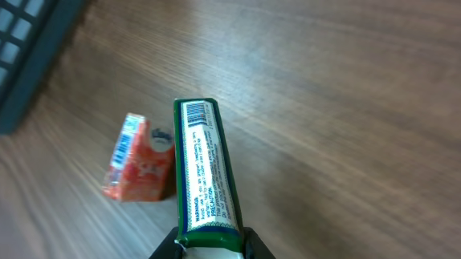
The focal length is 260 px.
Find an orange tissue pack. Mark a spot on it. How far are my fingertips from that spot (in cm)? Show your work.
Where the fingertips would meet: pixel (213, 239), depth ≈ 9.5 cm
Orange tissue pack: pixel (144, 155), depth ≈ 21.7 cm
Forward = object depth − fingertip depth = 21.7 − 9.5 = 12.2 cm
Right of the fingertips ≈ -5.8 cm
Down from the fingertips ≈ -2.5 cm
Total distance = √(forward² + right² + down²) = √(12.2² + (-5.8)² + (-2.5)²) = 13.7 cm
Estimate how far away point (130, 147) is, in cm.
21.3
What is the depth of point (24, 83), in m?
0.380
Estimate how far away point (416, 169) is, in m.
0.168
